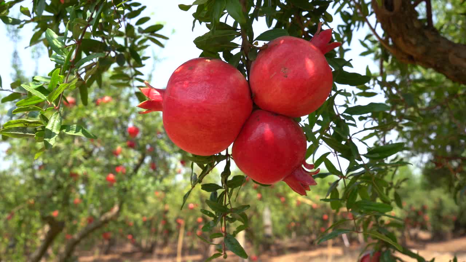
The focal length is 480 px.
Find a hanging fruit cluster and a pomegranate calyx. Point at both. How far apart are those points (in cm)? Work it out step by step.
Hanging fruit cluster: pixel (231, 114), depth ≈ 41.0 cm
Pomegranate calyx: pixel (301, 179), depth ≈ 44.9 cm
Difference across the image ≈ 8.9 cm
Depth difference = 44.9 − 41.0 = 3.9 cm
Distance = √(difference across the image² + depth difference²) = √(8.9² + 3.9²) = 9.7 cm
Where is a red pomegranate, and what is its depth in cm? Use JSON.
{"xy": [201, 104], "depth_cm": 40.3}
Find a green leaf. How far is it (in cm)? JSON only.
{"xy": [367, 108], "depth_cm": 52.6}
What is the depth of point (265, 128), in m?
0.42
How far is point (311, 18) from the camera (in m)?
0.60
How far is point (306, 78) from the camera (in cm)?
40.6
